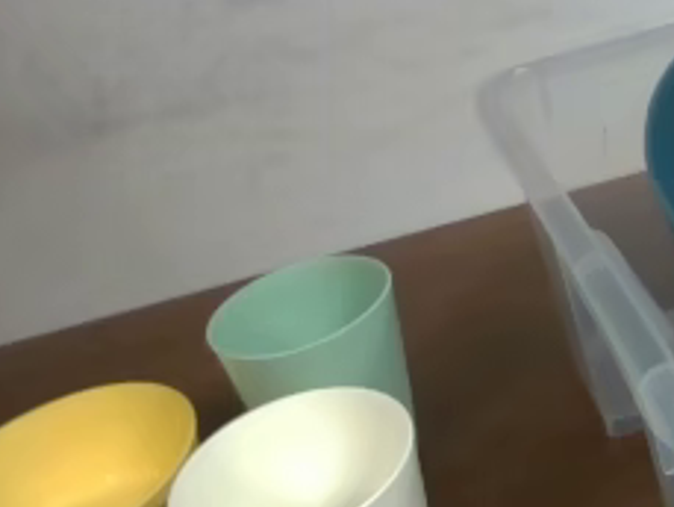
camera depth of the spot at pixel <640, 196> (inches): 16
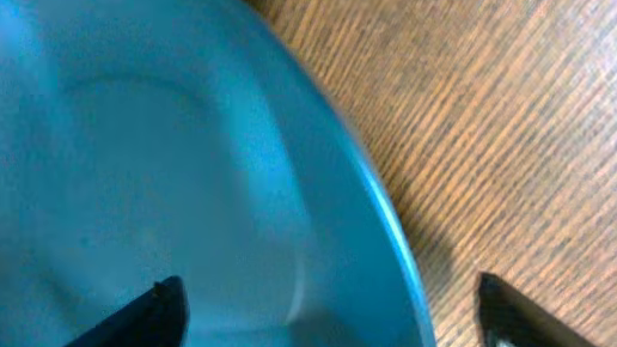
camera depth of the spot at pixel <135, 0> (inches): 4
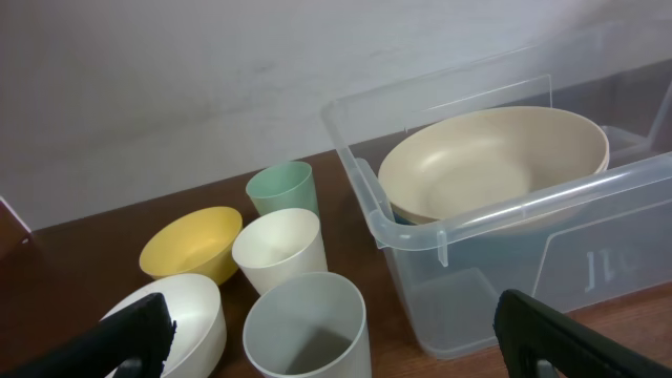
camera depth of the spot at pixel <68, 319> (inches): 15
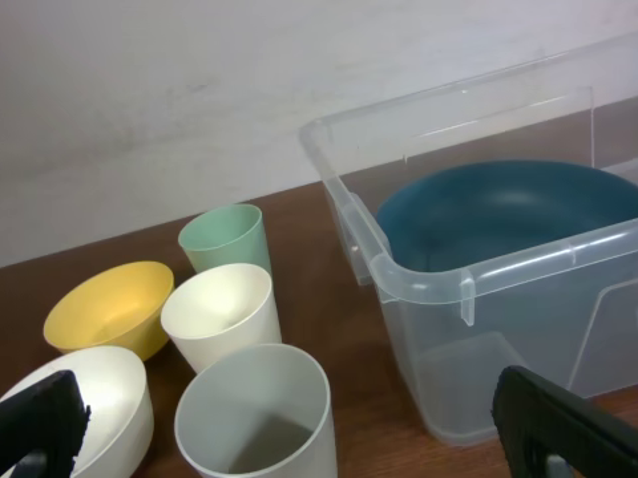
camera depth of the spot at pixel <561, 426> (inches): 3
